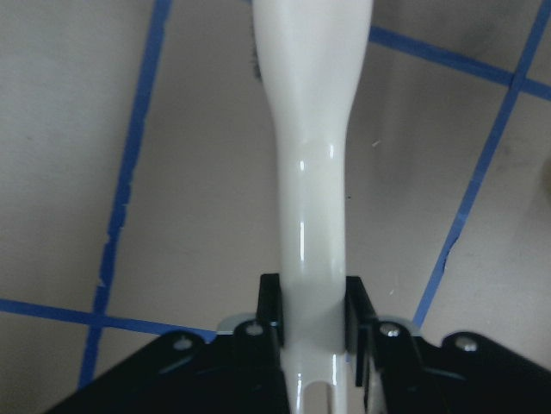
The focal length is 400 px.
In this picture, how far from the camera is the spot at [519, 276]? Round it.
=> 33 centimeters
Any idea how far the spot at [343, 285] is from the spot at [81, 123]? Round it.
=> 20 centimeters
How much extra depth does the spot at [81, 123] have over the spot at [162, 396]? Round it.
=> 16 centimeters
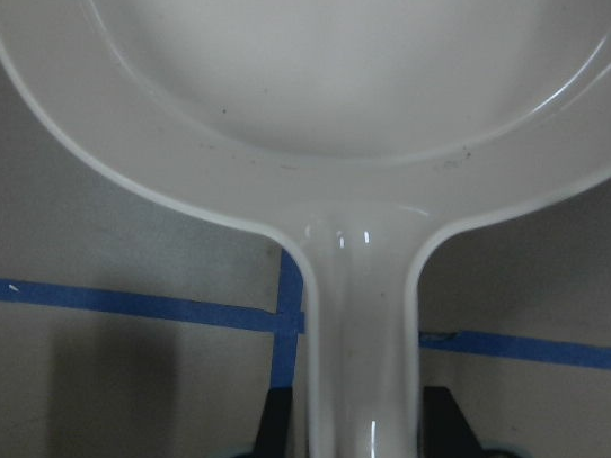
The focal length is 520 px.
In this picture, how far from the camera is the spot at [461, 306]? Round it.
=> 21 centimeters
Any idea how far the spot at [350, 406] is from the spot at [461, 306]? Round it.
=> 8 centimeters
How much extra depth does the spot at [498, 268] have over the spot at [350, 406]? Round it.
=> 6 centimeters
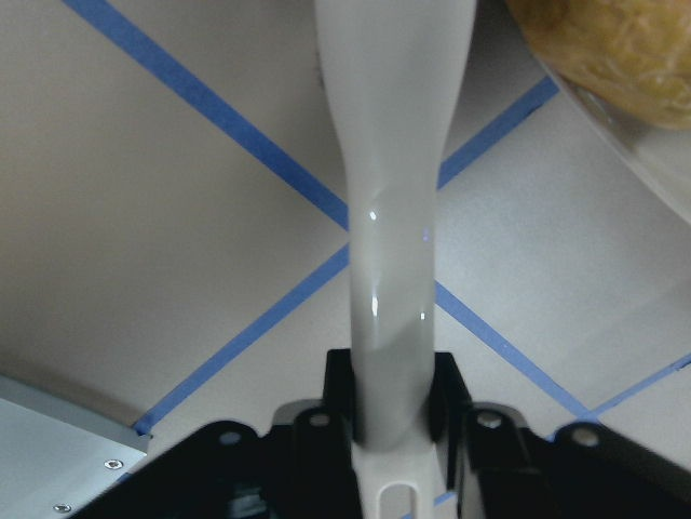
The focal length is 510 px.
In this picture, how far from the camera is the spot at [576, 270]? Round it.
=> 27 centimeters
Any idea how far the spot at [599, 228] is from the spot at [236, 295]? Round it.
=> 19 centimeters
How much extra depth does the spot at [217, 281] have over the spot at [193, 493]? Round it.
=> 16 centimeters
